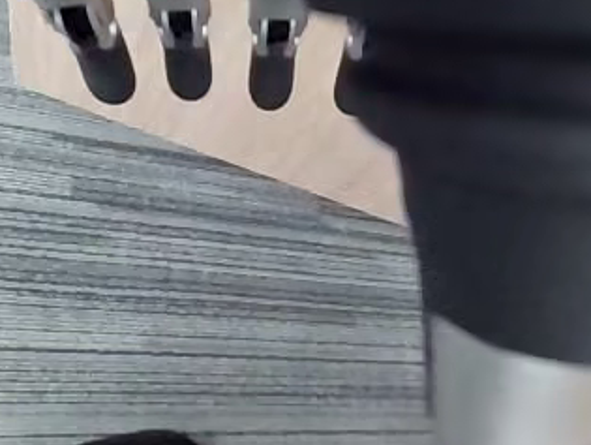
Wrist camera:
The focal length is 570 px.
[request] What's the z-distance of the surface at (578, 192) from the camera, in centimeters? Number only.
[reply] 5.2
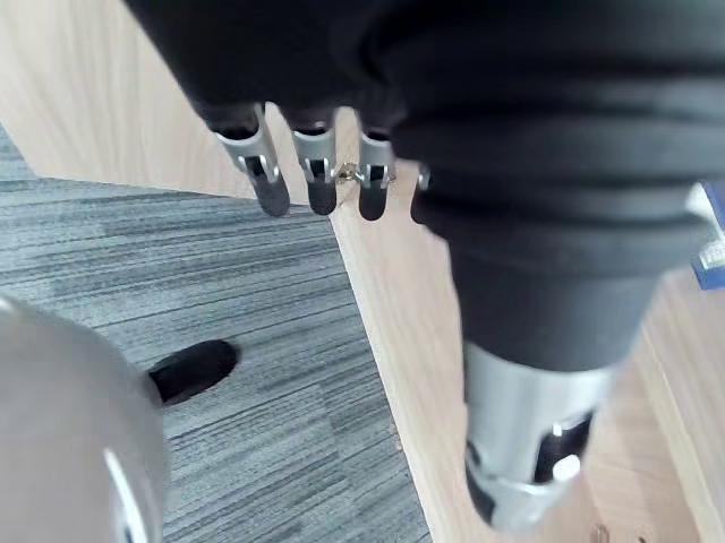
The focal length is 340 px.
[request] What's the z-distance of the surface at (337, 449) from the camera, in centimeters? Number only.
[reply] 56.6
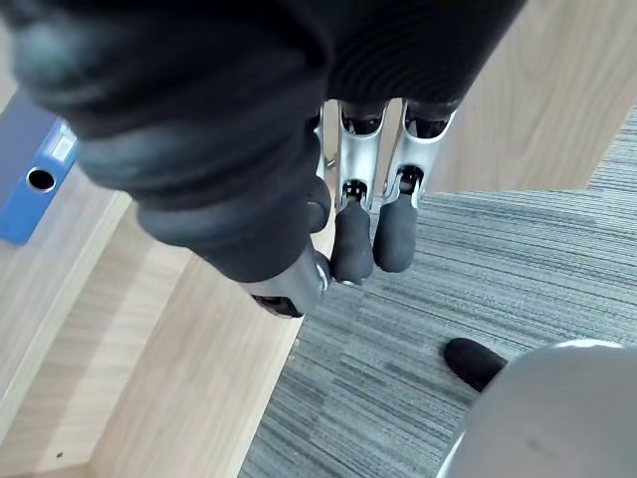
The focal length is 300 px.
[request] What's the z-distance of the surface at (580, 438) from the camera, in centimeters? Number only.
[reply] 13.8
